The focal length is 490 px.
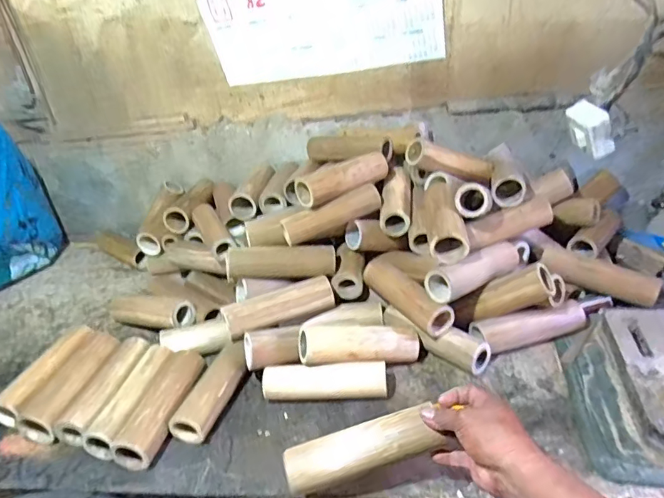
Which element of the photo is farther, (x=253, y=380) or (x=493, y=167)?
(x=493, y=167)

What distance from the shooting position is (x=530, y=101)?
995 mm

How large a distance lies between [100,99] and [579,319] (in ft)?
3.699

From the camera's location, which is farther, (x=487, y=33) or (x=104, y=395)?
(x=487, y=33)

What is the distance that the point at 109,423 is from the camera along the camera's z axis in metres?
0.666

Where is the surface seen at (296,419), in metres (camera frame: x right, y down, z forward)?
(-0.050, 0.243, 0.694)

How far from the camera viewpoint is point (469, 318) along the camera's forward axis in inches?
30.71

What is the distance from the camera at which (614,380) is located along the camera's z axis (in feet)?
2.213

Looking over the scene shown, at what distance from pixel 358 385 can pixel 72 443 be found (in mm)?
416

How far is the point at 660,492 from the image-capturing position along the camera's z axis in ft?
1.726

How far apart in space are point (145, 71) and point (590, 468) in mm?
1124

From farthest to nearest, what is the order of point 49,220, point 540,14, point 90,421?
point 49,220
point 540,14
point 90,421

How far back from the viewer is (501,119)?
1.019 m

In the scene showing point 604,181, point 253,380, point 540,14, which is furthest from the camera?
point 604,181

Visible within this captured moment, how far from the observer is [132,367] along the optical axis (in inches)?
30.36

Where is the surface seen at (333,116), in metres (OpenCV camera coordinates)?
(0.003, -0.306, 1.125)

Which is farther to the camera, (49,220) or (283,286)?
(49,220)

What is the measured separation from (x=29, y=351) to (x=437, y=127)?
930 mm

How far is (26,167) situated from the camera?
1074 mm

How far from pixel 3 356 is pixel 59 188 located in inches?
19.35

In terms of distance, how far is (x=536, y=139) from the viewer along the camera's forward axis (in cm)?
102.9

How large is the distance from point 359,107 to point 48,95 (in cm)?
74.0

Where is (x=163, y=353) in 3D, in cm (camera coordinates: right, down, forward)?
(-27.0, 16.7, 78.5)
